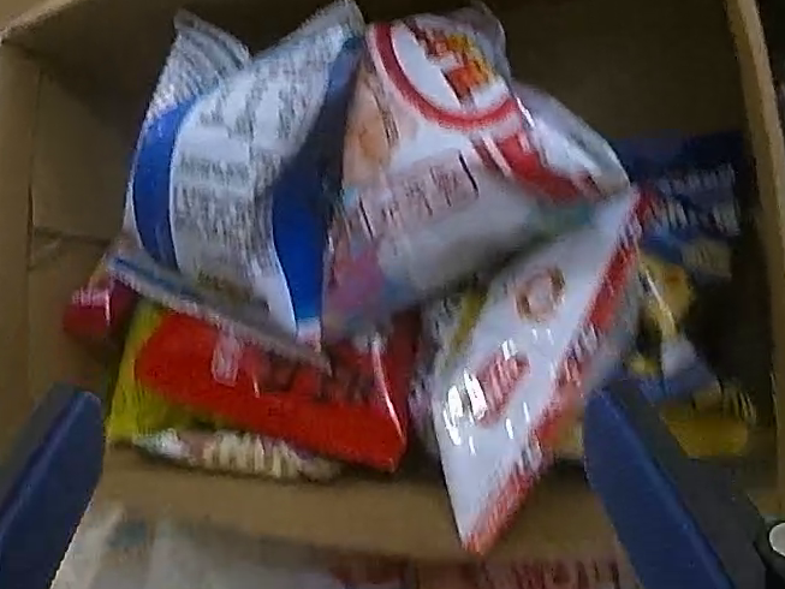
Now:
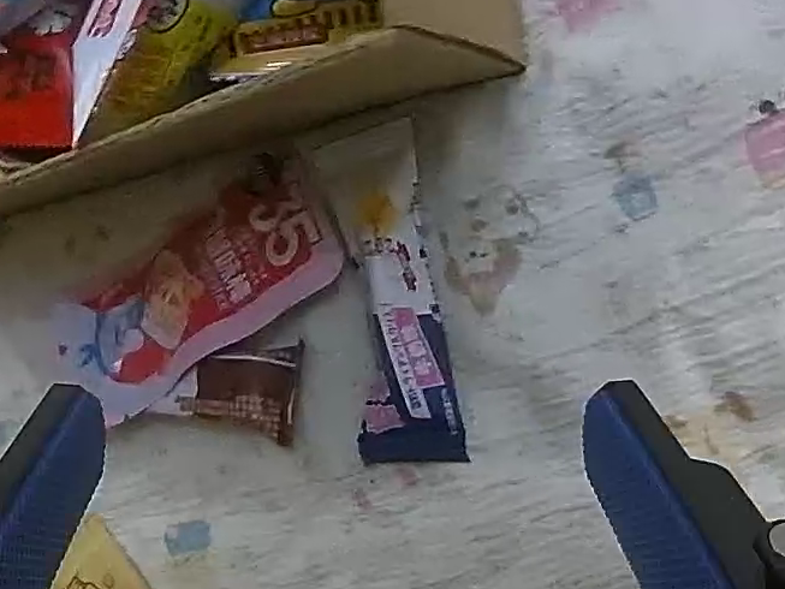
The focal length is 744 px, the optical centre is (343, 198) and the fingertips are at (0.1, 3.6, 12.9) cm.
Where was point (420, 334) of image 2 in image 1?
out of view
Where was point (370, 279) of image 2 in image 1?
out of view
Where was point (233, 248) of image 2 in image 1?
[513, 570]
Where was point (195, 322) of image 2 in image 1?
out of view
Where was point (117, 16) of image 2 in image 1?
[505, 412]
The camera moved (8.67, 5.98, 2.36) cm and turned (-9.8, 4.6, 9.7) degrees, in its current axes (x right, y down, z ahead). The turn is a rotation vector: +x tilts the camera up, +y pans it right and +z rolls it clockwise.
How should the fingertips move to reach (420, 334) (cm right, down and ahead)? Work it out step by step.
Same point in image 1: out of view, so can't triangulate
Estimated depth ≈ 19.1 cm
Right of the camera = (x - centre x) × depth / focal length = (420 - 343) × 19.1 / 744 = 2.0 cm
Down from the camera = (y - centre y) × depth / focal length = (334 - 198) × 19.1 / 744 = 3.5 cm
Offset = (right, down, depth) - fingertips = (2.0, 3.5, 19.1) - (0.1, 3.6, 12.9) = (1.9, -0.1, 6.2) cm
Between the fingers? no
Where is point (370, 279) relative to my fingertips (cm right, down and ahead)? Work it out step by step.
Same point in image 1: out of view, so can't triangulate
Estimated depth ≈ 20.0 cm
Right of the camera = (x - centre x) × depth / focal length = (370 - 343) × 20.0 / 744 = 0.7 cm
Down from the camera = (y - centre y) × depth / focal length = (279 - 198) × 20.0 / 744 = 2.2 cm
Offset = (right, down, depth) - fingertips = (0.7, 2.2, 20.0) - (0.1, 3.6, 12.9) = (0.6, -1.4, 7.1) cm
Between the fingers? no
